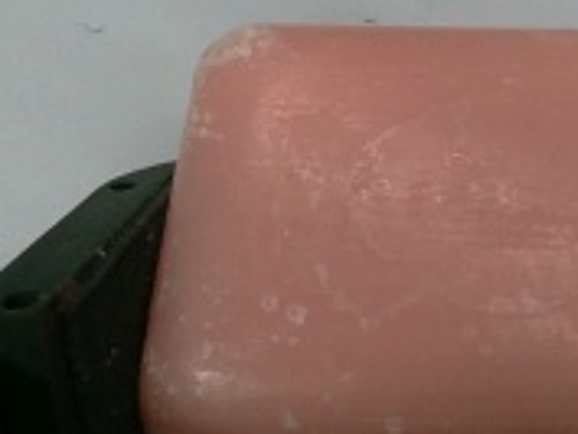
What's the distance to the surface at (357, 354) from the camera position?
A: 0.068 meters B: 0.041 meters
A
Give me the range from the camera to the surface at (439, 60).
A: 0.163 meters B: 0.040 meters C: 0.331 meters D: 0.080 meters
D
Distance of the surface at (305, 194) from the lens?
A: 0.107 meters B: 0.076 meters
B
